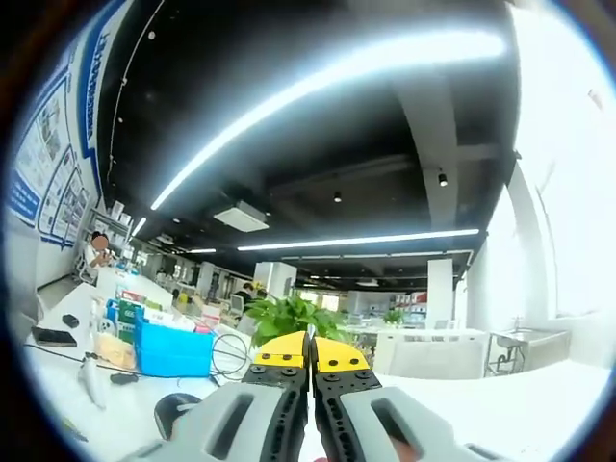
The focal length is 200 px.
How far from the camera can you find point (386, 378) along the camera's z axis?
659 mm

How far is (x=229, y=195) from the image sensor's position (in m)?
3.507

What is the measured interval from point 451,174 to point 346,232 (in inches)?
95.13

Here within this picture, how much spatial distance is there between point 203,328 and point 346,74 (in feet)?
5.747

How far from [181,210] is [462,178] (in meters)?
5.748

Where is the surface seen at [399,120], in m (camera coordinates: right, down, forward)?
(0.839, -1.234, 1.773)

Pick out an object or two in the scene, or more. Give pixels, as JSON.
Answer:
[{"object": "scanner", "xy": [178, 412]}]

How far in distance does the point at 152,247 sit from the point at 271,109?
6.148 metres

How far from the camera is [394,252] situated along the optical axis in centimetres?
455.2

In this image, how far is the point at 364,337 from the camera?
11.274 feet

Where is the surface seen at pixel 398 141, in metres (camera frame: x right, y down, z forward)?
(0.901, -1.111, 2.023)

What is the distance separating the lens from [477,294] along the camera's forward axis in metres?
3.557

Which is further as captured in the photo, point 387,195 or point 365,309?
point 365,309

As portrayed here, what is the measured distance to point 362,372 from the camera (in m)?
0.071

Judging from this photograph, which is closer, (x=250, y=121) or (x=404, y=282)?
(x=250, y=121)

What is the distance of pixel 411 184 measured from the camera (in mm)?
2582

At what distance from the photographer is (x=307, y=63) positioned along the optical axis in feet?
4.423

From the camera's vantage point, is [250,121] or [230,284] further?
[230,284]
